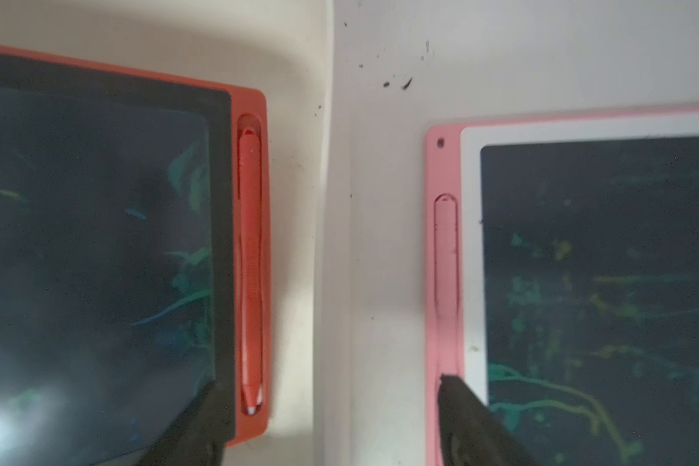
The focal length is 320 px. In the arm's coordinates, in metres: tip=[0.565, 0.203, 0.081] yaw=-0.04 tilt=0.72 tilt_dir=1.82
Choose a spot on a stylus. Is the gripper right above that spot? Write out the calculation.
Stylus: at (248, 264)
Spot straight below the gripper: (338, 355)
Error right in the image: about -0.040 m
Error up in the image: about 0.039 m
Image right, in the arm's axes = (cos(yaw), sin(yaw)) = (cos(-0.04), sin(-0.04)) = (0.999, -0.040)
Image up, in the arm's axes = (-sin(yaw), cos(yaw)) = (0.040, 0.999)
Move = error right * image right + error up * image up = -0.040 * (0.999, -0.040) + 0.039 * (0.040, 0.999) = (-0.038, 0.041) m
Target = tip + move = (0.565, 0.203) + (-0.038, 0.041) = (0.527, 0.244) m
Distance to move = sqrt((-0.038)^2 + 0.041^2) = 0.056 m
Lined up (within 0.02 m)? 0.056 >= 0.02, so no
